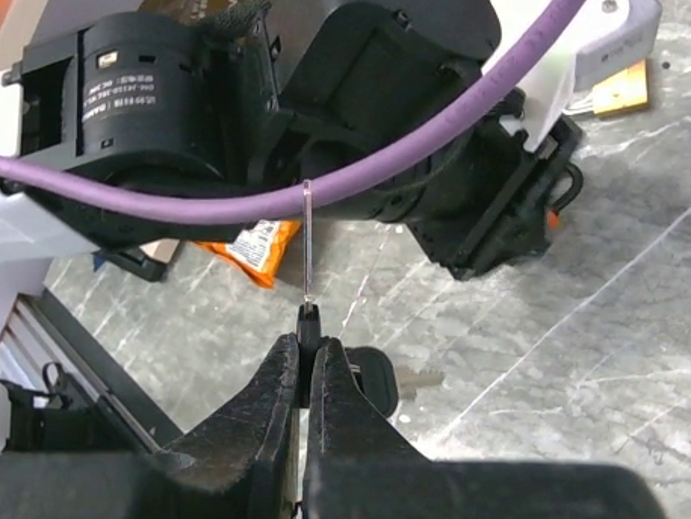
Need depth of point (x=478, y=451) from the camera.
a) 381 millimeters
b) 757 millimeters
a
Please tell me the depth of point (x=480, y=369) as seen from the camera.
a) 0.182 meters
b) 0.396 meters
b
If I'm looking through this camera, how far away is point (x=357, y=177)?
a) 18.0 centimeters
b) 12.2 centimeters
a
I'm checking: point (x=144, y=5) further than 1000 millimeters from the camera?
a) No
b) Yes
a
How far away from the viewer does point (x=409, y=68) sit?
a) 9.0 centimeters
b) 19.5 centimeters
b
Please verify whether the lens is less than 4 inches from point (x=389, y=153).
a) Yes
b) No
b
